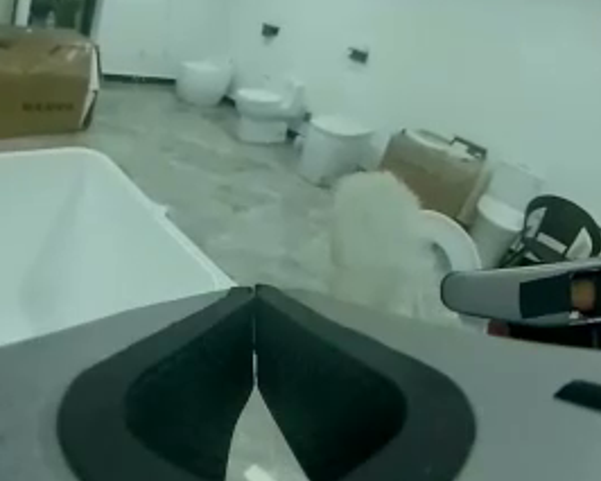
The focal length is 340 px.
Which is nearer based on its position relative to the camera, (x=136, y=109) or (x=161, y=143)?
(x=161, y=143)

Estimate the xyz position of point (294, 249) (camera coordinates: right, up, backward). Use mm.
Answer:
(-30, -51, -1940)

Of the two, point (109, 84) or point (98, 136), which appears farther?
point (109, 84)

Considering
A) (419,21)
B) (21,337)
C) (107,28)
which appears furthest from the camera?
(107,28)

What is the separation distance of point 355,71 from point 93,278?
2.90 metres

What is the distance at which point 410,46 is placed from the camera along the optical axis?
8.632ft

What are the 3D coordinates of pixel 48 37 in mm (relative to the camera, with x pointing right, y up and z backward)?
(-1696, 1265, -1615)

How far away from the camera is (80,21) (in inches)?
103.17

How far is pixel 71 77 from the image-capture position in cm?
169.9

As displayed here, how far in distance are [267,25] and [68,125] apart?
245.4 cm

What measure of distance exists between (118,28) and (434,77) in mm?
3336

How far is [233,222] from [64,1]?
3.04 meters

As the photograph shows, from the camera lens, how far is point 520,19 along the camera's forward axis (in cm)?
211.3

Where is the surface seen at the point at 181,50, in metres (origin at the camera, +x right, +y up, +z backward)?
(-1.461, 2.311, -3.602)

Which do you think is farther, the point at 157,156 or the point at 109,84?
the point at 109,84

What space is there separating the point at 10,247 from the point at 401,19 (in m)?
3.18

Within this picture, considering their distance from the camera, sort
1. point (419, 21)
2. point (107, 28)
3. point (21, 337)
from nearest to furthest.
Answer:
point (21, 337) < point (419, 21) < point (107, 28)

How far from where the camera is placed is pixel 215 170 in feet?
7.76

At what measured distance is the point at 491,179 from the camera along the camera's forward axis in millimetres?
2520

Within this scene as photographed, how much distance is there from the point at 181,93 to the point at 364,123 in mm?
2013

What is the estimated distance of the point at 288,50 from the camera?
3244 mm

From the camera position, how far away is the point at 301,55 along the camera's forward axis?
10.435 ft

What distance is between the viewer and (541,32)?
2.08m
